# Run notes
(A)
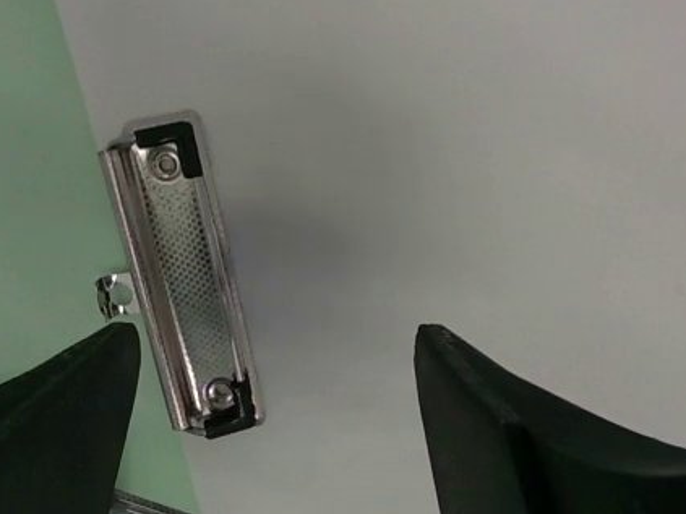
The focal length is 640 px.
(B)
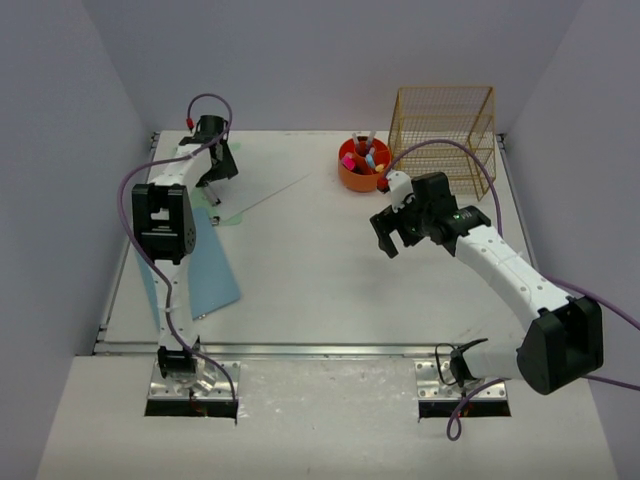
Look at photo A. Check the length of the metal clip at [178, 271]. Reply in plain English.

It measures roughly 9.7 centimetres.

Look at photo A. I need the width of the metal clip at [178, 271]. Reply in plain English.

About 3.0 centimetres across.

